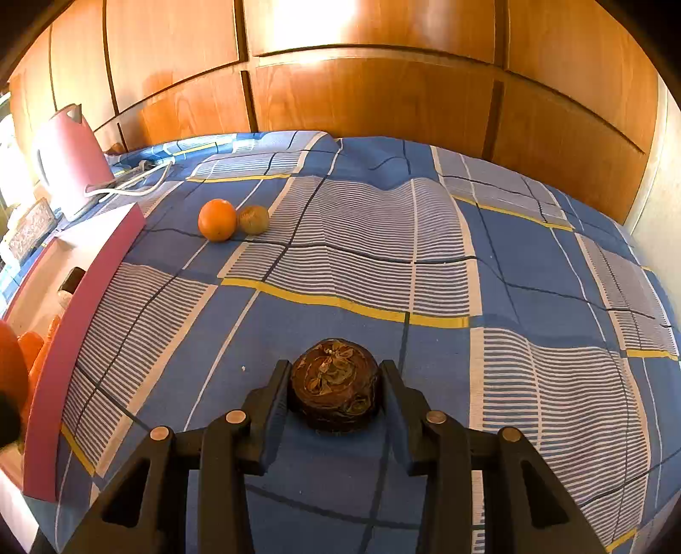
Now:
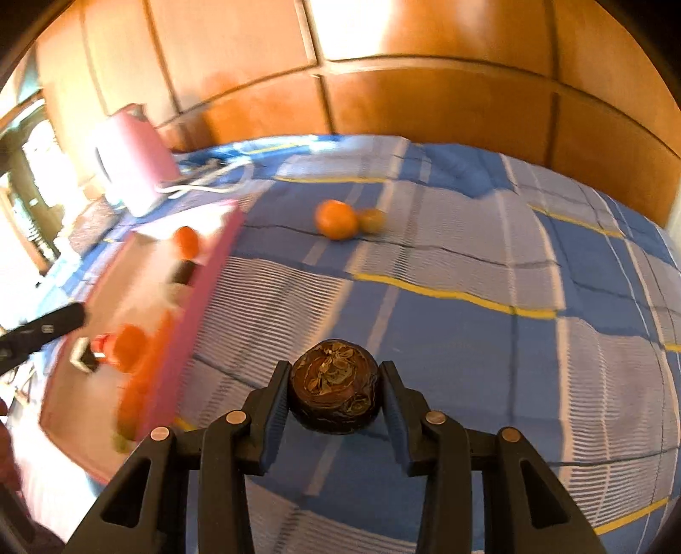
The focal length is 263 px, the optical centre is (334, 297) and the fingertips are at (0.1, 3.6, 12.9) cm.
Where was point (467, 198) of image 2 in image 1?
[376, 190]
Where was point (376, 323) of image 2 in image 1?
[230, 333]
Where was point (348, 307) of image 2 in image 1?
[203, 315]
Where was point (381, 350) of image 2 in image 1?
[223, 366]
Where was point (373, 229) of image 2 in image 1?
[252, 228]
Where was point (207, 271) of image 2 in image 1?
[93, 278]
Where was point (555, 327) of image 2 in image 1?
[468, 340]
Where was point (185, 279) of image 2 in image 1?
[72, 287]
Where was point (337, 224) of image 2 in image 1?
[212, 224]
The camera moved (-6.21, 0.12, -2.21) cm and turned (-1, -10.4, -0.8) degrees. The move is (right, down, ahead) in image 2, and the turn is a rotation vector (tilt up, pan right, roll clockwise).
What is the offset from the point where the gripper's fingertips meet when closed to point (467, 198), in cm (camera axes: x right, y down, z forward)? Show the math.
Match in image 1: (376, 190)
Lens distortion: too large to triangulate
Estimated depth ≈ 25.2 cm
Right of the camera ≈ 14.9 cm
Down from the camera ≈ -11.1 cm
From the fingertips = (right, down, depth) - fingertips = (14.9, -11.1, 25.2) - (0.1, 3.6, 12.9) = (14.8, -14.7, 12.3) cm
Between the fingers? no
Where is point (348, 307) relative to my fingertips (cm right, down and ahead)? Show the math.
Match in image 1: (203, 315)
Lens distortion: too large to triangulate
Estimated depth ≈ 18.6 cm
Right of the camera = (x - centre x) * depth / focal length = (348 - 334) * 18.6 / 263 = 1.0 cm
Down from the camera = (y - centre y) * depth / focal length = (307 - 297) * 18.6 / 263 = 0.7 cm
From the fingertips = (right, down, depth) - fingertips = (1.0, 0.7, 18.6) - (0.1, 3.6, 12.9) = (0.9, -2.9, 5.7) cm
Between the fingers? no
